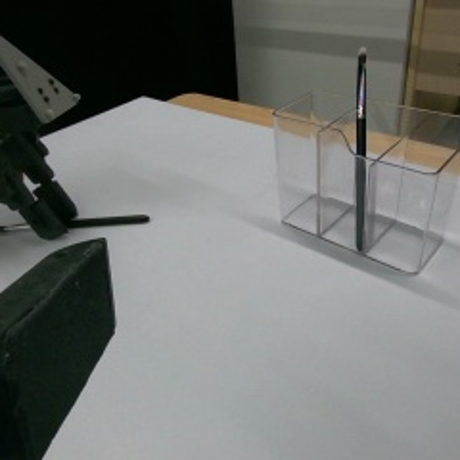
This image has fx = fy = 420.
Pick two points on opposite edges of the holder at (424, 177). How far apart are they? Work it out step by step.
Physical size ≈ 11.3 cm
Opposite edges: (341, 243), (376, 102)
Size in the image = √((376 − 341)² + (243 − 102)²) = 145 px
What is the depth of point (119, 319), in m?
0.30
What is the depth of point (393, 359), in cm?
25.0
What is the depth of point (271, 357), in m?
0.26
